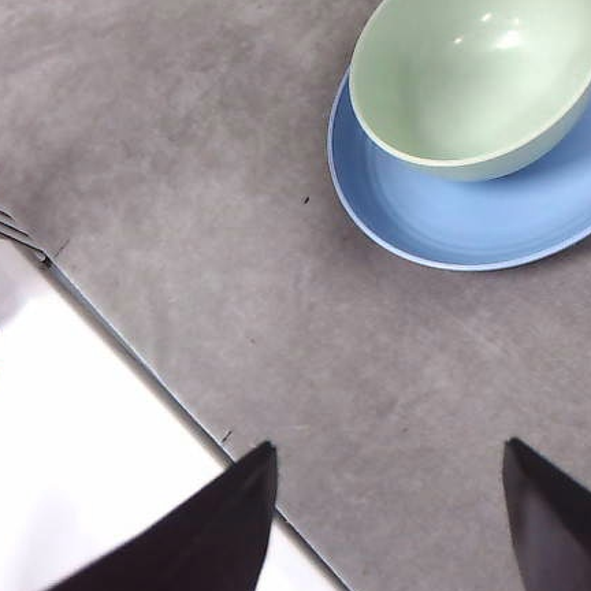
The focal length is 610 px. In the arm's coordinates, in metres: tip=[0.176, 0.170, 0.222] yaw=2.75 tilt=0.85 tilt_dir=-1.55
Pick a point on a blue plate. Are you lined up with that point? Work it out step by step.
Blue plate: at (515, 219)
Spot straight below the gripper: (556, 523)
Error right in the picture ≈ -0.006 m
Error up in the picture ≈ 0.161 m
Picture right, in the arm's axes = (cos(yaw), sin(yaw)) = (cos(2.75), sin(2.75)) = (-0.924, 0.382)
Picture up, in the arm's axes = (-sin(yaw), cos(yaw)) = (-0.382, -0.924)
Move = error right × picture right + error up × picture up = -0.006 × (-0.924, 0.382) + 0.161 × (-0.382, -0.924) = (-0.056, -0.151) m
New position = tip + move = (0.176, 0.170) + (-0.056, -0.151) = (0.120, 0.019) m
Distance to move = √((-0.056)² + (-0.151)²) = 0.161 m
Lined up (within 0.02 m)? 0.161 ≥ 0.02, so no
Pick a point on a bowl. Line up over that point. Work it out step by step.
Bowl: at (472, 78)
Spot straight below the gripper: (556, 523)
Error right in the picture ≈ -0.023 m
Error up in the picture ≈ 0.259 m
Picture right, in the arm's axes = (cos(yaw), sin(yaw)) = (cos(2.75), sin(2.75)) = (-0.924, 0.382)
Picture up, in the arm's axes = (-sin(yaw), cos(yaw)) = (-0.382, -0.924)
Move = error right × picture right + error up × picture up = -0.023 × (-0.924, 0.382) + 0.259 × (-0.382, -0.924) = (-0.078, -0.248) m
New position = tip + move = (0.176, 0.170) + (-0.078, -0.248) = (0.098, -0.078) m
Distance to move = √((-0.078)² + (-0.248)²) = 0.260 m
Lined up already (within 0.02 m)? 0.260 ≥ 0.02, so no
